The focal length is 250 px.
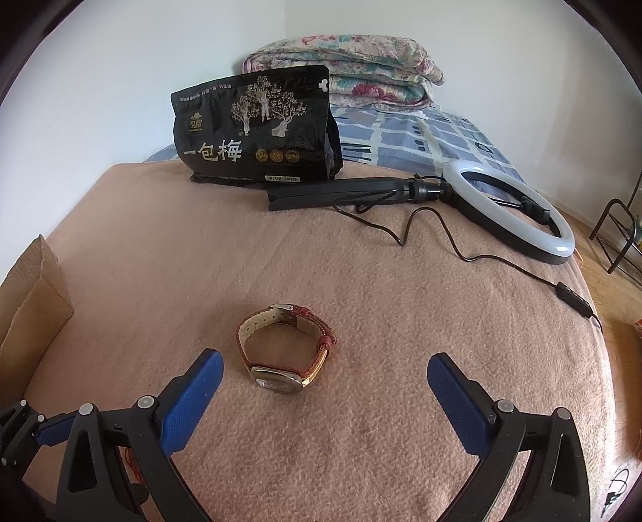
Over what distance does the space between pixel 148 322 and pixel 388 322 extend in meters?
0.196

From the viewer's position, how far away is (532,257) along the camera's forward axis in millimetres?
223

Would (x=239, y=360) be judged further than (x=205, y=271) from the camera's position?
No

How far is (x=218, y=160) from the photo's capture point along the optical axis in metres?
0.278

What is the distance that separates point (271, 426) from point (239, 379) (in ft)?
0.125

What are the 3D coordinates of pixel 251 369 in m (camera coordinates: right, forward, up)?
(-0.041, 0.132, -0.052)

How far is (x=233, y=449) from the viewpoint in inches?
4.52

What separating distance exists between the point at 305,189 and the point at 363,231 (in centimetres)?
7.7

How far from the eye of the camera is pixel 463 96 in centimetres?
87.4

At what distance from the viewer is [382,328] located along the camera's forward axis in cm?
17.2

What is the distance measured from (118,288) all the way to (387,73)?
3.083 ft

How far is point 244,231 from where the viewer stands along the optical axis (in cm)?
24.3

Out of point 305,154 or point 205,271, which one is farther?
point 305,154

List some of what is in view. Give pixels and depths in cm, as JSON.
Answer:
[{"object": "watch", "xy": [286, 348], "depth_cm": 16.2}]

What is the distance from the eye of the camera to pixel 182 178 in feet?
1.110

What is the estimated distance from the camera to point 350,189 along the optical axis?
25.8 cm

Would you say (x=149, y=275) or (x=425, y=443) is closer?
(x=425, y=443)

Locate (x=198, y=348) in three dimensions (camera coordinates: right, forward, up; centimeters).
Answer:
(-9.1, 15.8, -5.0)
